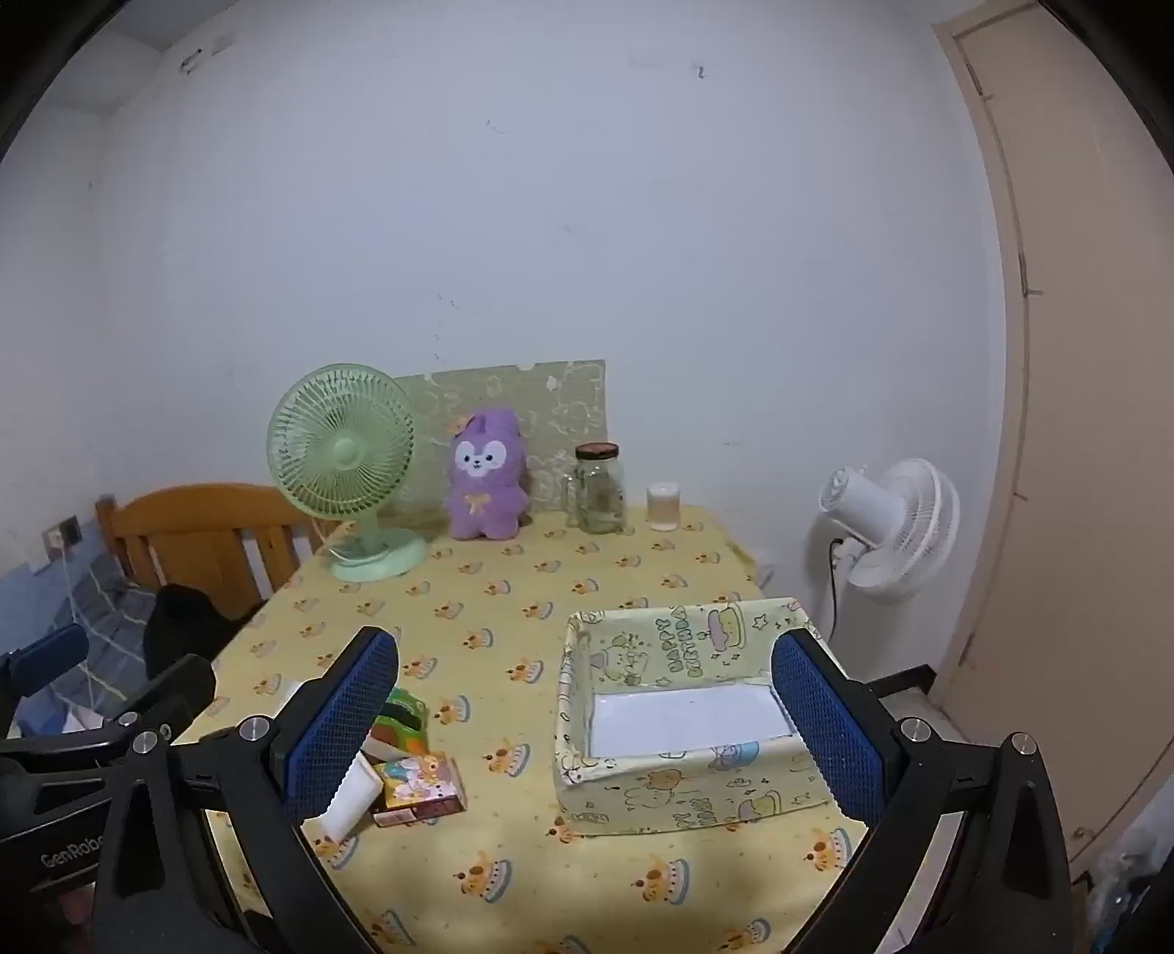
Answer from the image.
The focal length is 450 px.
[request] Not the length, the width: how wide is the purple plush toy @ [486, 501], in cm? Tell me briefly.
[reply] roughly 12.5 cm
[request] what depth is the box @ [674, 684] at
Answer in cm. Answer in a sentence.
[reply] The box @ [674, 684] sits about 37.0 cm away.
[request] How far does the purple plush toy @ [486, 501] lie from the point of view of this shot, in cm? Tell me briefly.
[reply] Roughly 73.0 cm.
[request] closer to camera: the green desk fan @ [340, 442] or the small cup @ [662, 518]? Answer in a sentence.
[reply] That's the green desk fan.
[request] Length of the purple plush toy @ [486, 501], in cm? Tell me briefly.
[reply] Around 22.2 cm, longest side.
